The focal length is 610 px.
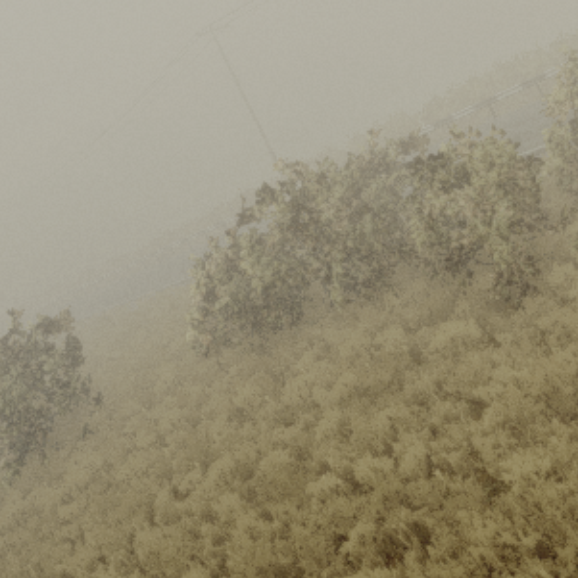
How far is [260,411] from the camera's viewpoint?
460 inches

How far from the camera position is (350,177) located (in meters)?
13.9

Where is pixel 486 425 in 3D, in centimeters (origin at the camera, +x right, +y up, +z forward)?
(239, -164, 781)

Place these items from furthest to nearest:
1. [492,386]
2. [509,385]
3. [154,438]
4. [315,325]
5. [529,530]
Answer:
[315,325] → [154,438] → [492,386] → [509,385] → [529,530]

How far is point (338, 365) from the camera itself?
38.2ft

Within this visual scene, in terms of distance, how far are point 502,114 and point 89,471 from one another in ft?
71.4

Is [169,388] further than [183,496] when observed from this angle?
Yes

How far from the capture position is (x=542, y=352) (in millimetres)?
8613

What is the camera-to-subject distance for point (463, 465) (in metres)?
7.64

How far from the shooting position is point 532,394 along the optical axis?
7.48m

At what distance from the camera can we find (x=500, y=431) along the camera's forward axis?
7694 mm

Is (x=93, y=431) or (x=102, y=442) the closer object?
(x=102, y=442)

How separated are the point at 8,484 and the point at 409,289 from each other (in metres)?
11.1

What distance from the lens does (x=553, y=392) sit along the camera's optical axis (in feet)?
26.2

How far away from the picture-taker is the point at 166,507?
994 cm

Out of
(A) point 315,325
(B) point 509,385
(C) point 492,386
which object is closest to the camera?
(B) point 509,385

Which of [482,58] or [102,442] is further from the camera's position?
[482,58]

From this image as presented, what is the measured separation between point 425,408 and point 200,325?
25.3 feet

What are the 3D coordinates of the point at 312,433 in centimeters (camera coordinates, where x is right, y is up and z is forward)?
(34, -228, 1010)

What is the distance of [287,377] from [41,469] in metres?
6.33

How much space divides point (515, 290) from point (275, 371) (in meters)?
4.94

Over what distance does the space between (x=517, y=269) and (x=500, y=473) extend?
13.8ft
